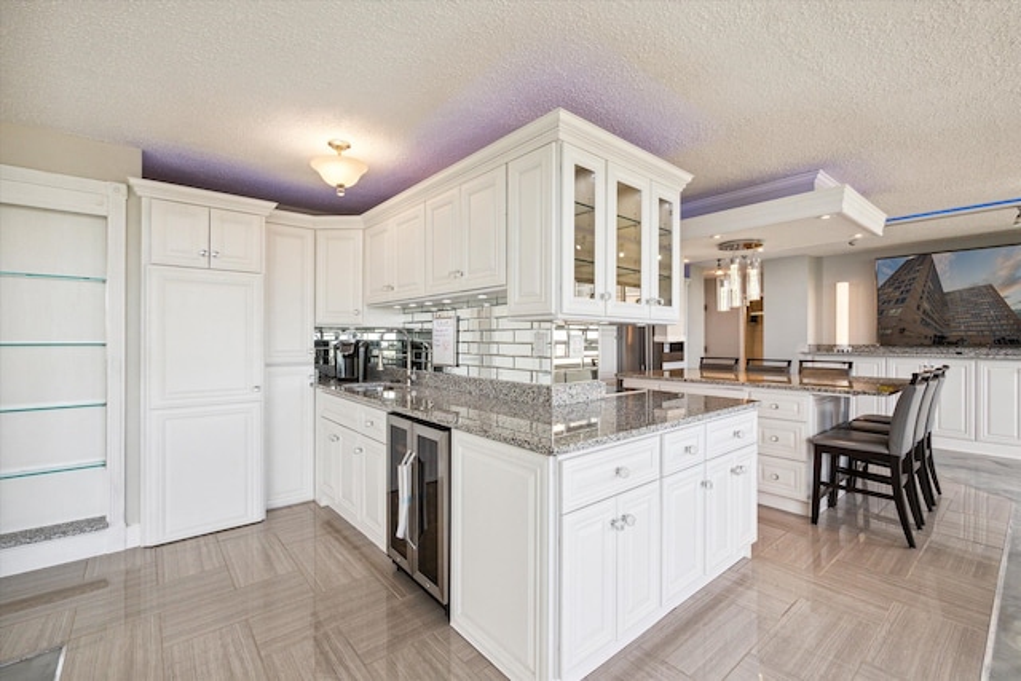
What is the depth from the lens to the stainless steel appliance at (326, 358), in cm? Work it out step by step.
Opposite edges: (325, 339), (326, 377)
Real size across the line of sight ≈ 31.6 cm
Apparent size = √((326 − 325)² + (377 − 339)²) = 38 px
Focal length ≈ 470 px
Distance from the camera = focal length × real size ÷ apparent size = 470 × 31.6 ÷ 38 = 390.8 cm
